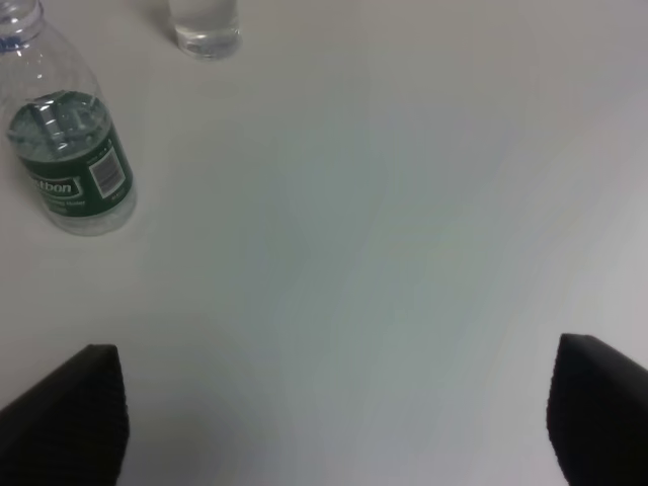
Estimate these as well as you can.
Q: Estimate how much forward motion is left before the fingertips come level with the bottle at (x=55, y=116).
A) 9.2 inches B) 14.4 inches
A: A
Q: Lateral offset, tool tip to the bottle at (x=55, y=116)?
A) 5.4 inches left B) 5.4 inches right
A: A
